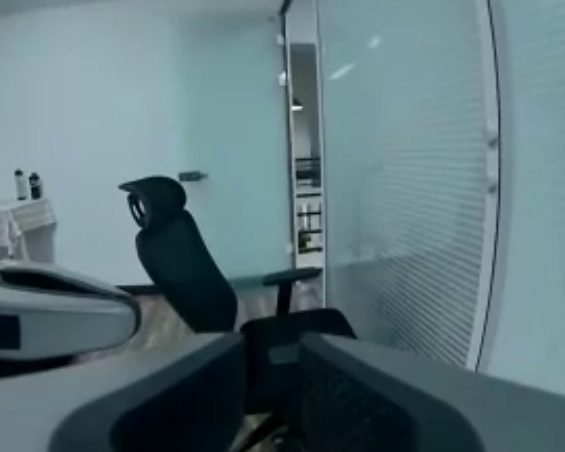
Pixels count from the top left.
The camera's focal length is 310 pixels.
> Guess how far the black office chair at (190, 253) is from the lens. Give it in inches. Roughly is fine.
I'd estimate 43 in.
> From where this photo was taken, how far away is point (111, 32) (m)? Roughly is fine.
About 1.98 m.
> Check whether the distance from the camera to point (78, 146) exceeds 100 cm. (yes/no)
yes
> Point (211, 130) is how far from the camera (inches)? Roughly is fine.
That's 90 in.
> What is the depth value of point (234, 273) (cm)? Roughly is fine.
255 cm.
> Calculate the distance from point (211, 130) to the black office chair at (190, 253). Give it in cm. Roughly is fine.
That's roughly 146 cm.
